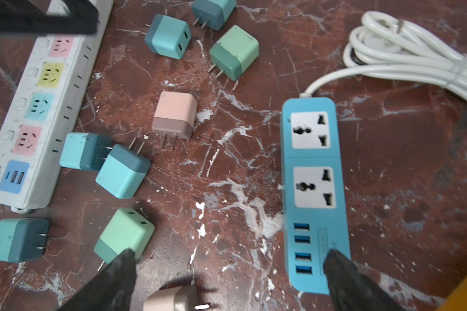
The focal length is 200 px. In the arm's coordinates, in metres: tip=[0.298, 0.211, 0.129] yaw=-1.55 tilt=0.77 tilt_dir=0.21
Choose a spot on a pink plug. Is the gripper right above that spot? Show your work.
Pink plug: pixel (171, 304)
Spot straight below the gripper: (250, 230)
Error right in the image ~ -0.070 m
Error up in the image ~ -0.058 m
Image right, in the arm's axes = (cos(yaw), sin(yaw)) = (cos(-1.55), sin(-1.55)) = (0.021, -1.000)
Image up, in the arm's axes = (-sin(yaw), cos(yaw)) = (1.000, 0.021)
Move = error right * image right + error up * image up = -0.070 * (0.021, -1.000) + (-0.058) * (1.000, 0.021) = (-0.059, 0.069) m
Goal = tip + move = (0.298, 0.211) + (-0.059, 0.069) = (0.239, 0.280) m
Length of the move = sqrt((-0.059)**2 + 0.069**2) = 0.091 m
Lined up (within 0.02 m)? 0.091 >= 0.02, so no
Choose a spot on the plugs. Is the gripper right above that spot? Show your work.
Plugs: pixel (124, 170)
Spot straight below the gripper: (250, 230)
Error right in the image ~ -0.134 m
Error up in the image ~ 0.056 m
Image right, in the arm's axes = (cos(yaw), sin(yaw)) = (cos(-1.55), sin(-1.55)) = (0.021, -1.000)
Image up, in the arm's axes = (-sin(yaw), cos(yaw)) = (1.000, 0.021)
Move = error right * image right + error up * image up = -0.134 * (0.021, -1.000) + 0.056 * (1.000, 0.021) = (0.053, 0.135) m
Goal = tip + move = (0.298, 0.211) + (0.053, 0.135) = (0.351, 0.346) m
Length of the move = sqrt(0.053**2 + 0.135**2) = 0.145 m
Lined up (within 0.02 m)? 0.145 >= 0.02, so no
